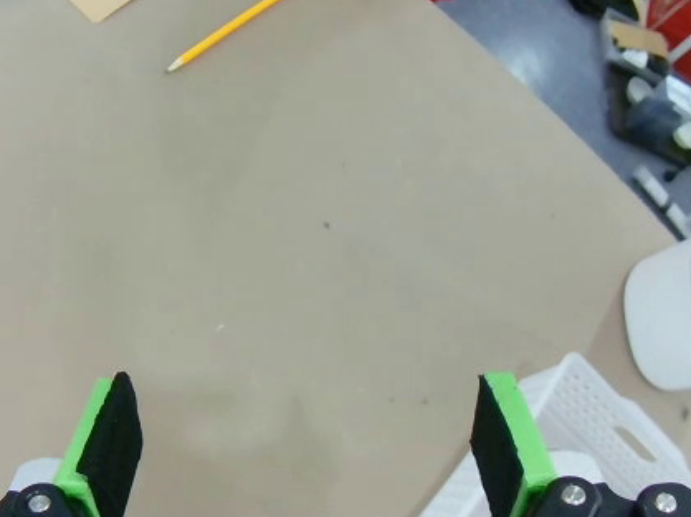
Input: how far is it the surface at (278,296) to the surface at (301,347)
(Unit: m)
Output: approx. 0.041 meters
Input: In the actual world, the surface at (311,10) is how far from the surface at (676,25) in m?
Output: approx. 1.930 meters
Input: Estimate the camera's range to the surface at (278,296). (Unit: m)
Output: approx. 0.433 meters
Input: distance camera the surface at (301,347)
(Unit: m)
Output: approx. 0.428 meters
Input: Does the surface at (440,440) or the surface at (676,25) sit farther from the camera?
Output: the surface at (676,25)
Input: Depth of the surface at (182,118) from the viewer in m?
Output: approx. 0.449 meters
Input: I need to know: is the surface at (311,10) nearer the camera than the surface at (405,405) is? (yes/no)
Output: no
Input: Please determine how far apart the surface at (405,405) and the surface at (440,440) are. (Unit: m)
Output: approx. 0.039 meters
